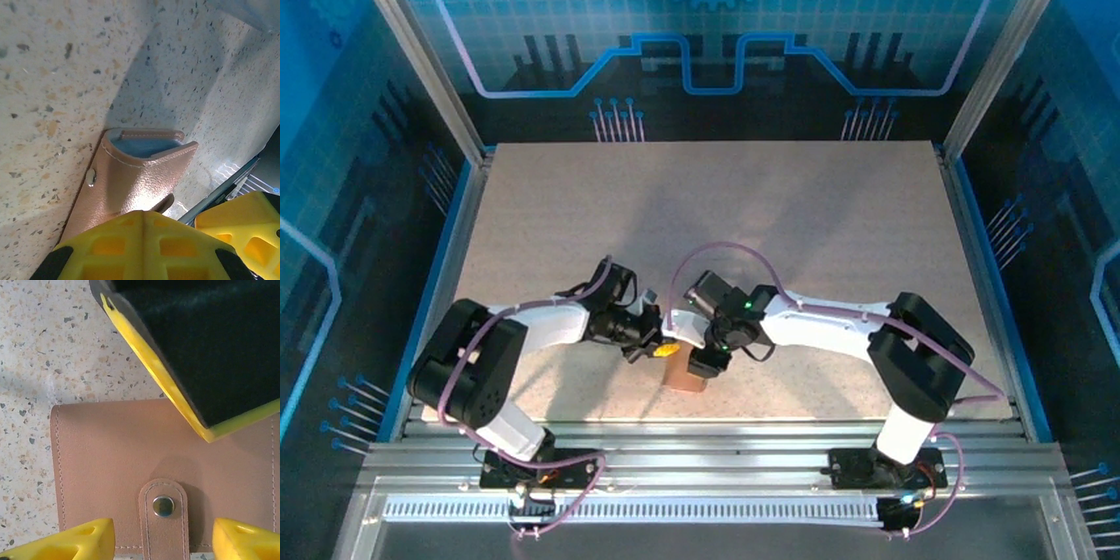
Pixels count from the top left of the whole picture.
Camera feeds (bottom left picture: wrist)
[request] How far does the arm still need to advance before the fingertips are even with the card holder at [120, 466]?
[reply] Still 30 mm.
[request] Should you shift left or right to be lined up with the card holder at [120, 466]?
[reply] Left for the card holder at [120, 466].
